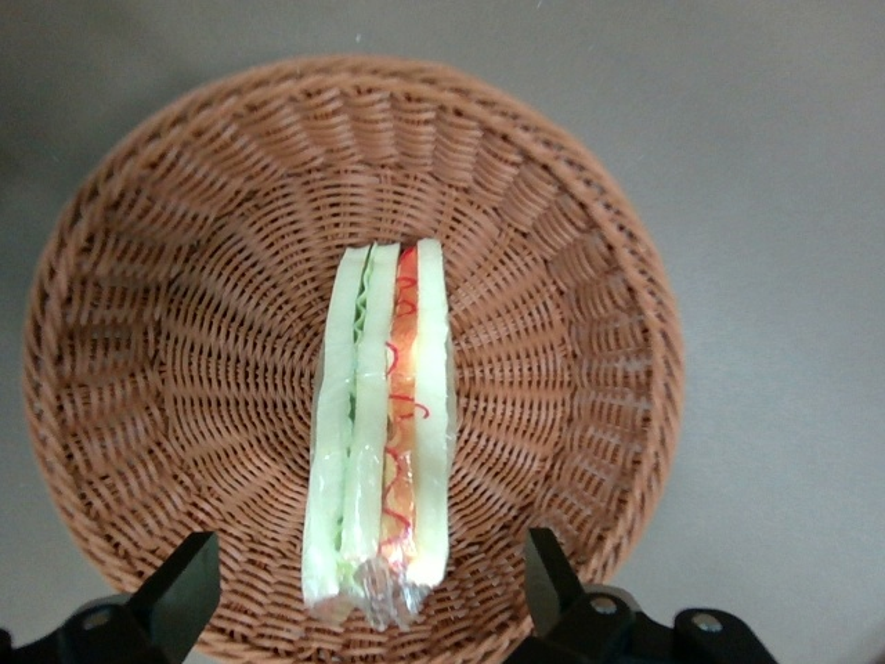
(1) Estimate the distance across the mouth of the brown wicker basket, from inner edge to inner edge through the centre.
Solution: ~10.3 inches.
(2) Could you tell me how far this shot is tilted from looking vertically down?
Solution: ~7 degrees.
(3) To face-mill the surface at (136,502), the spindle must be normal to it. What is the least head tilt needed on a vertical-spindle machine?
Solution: ~58 degrees.
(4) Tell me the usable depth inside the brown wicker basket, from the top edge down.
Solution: ~2.0 inches.
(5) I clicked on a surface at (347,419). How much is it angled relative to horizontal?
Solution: ~39 degrees.
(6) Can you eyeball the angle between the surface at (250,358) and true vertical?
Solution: ~82 degrees.
